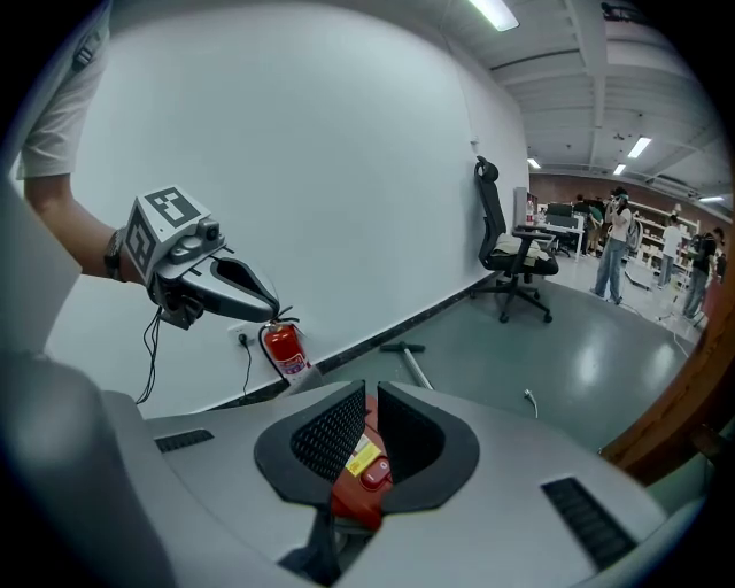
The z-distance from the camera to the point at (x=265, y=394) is 0.74 meters.
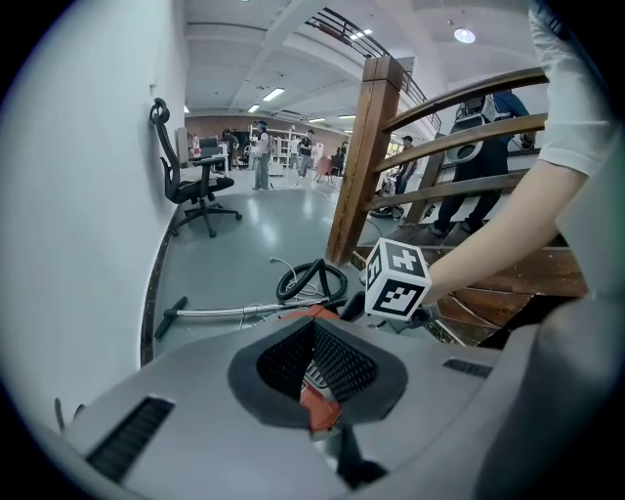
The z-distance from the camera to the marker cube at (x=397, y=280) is 0.15 meters.
